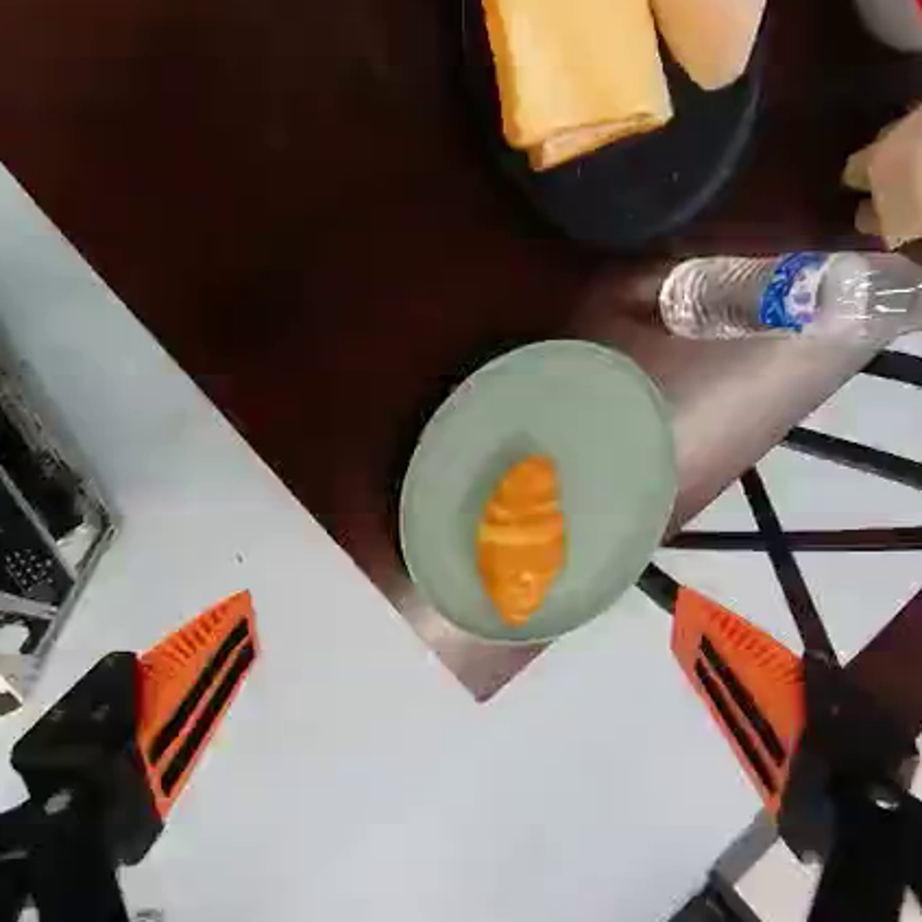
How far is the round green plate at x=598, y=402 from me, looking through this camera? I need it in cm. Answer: 42.7
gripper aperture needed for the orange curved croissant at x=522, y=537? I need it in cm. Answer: 6.8
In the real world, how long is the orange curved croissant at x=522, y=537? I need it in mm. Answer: 135
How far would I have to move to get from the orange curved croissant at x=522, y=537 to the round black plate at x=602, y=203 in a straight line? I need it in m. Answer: 0.255
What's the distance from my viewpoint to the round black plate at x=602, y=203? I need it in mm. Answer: 381
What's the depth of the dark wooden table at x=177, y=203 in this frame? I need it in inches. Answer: 11.4
